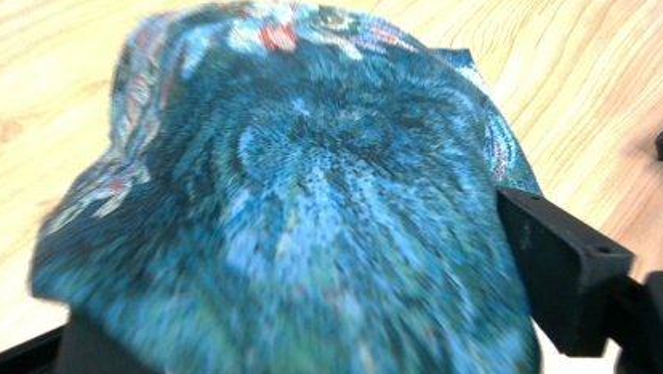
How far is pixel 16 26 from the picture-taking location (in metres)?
0.24

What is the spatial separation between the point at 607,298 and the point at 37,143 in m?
0.26

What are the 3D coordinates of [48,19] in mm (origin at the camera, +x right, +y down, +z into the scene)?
(-196, -116, 243)

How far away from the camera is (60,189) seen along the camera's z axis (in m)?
0.18

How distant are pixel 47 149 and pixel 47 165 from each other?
1.1 cm

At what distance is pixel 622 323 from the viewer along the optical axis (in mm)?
64

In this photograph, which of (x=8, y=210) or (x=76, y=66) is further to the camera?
(x=76, y=66)

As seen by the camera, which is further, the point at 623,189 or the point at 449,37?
the point at 449,37

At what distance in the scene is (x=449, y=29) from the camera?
0.805 ft

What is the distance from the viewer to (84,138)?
0.649 ft

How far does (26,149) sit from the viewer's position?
7.63 inches

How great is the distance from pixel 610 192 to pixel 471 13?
15.5 cm

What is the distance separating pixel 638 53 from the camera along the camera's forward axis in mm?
238

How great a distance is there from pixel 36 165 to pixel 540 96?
0.30 meters

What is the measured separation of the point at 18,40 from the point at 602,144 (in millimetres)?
376

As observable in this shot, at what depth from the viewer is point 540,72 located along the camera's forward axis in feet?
0.75

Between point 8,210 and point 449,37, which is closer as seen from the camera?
point 8,210

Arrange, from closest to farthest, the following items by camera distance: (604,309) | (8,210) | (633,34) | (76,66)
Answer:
1. (604,309)
2. (8,210)
3. (76,66)
4. (633,34)

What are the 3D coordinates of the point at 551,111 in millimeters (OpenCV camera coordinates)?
(136, -47, 212)

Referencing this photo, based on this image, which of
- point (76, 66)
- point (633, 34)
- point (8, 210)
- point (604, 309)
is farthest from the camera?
point (633, 34)

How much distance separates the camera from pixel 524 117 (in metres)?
0.21

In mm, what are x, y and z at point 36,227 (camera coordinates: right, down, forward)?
(-147, 20, 173)

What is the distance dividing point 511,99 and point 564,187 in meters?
0.06
